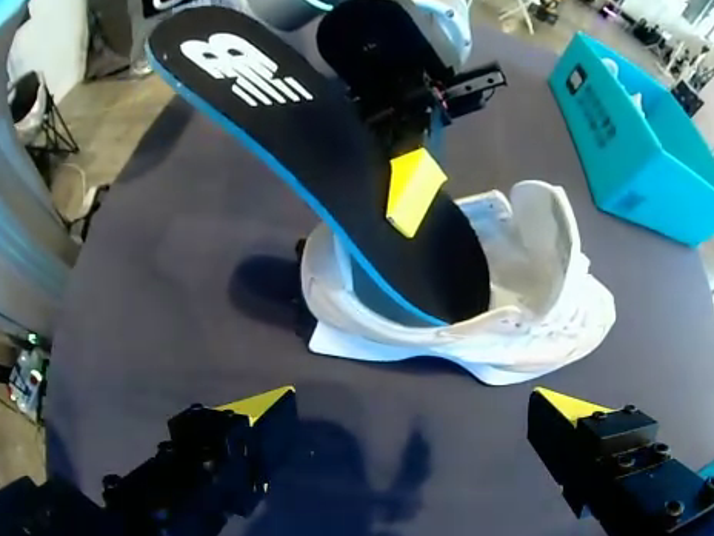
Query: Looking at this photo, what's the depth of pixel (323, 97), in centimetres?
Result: I'd estimate 14.2 cm.
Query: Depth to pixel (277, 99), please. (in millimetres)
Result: Approximately 121 mm.
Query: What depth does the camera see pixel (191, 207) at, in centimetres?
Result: About 30.7 cm from the camera.
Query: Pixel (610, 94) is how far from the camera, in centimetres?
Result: Approximately 32.1 cm.
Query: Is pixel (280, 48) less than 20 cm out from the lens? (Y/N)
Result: Y
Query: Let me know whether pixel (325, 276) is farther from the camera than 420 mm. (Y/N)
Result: N
